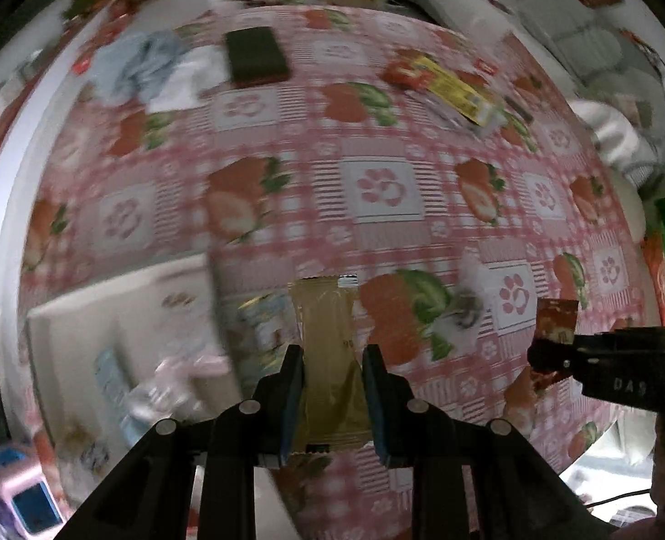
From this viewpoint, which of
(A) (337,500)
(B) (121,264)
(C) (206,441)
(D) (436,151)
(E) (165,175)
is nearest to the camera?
(C) (206,441)

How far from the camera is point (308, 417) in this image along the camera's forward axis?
0.098 meters

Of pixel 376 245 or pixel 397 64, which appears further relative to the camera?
pixel 397 64

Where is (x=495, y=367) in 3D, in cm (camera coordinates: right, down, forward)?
(15.9, 9.3, 22.8)

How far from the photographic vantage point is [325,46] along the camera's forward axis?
31.8 cm

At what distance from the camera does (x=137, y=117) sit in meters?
0.247

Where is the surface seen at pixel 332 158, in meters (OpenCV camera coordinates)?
(0.000, -0.109, 0.260)

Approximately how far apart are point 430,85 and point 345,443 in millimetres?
390

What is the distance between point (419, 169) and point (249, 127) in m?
0.183

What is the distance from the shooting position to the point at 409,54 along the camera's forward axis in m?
0.342

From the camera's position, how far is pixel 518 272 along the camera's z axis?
260mm

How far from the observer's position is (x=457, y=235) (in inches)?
10.18

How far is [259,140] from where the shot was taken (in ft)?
0.838

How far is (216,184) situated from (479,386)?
31.0 centimetres

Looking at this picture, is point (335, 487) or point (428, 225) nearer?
point (335, 487)

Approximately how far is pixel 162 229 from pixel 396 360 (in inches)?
9.26

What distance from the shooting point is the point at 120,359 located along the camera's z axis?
0.177m

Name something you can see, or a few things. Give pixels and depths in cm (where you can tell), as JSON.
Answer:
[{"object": "small grey wrapper", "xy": [466, 312], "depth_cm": 23.8}, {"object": "red pack", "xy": [405, 70], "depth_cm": 28.2}, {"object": "yellow pack", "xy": [461, 89], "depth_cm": 30.7}, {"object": "tan packet", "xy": [327, 337]}, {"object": "red packet", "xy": [555, 318]}]
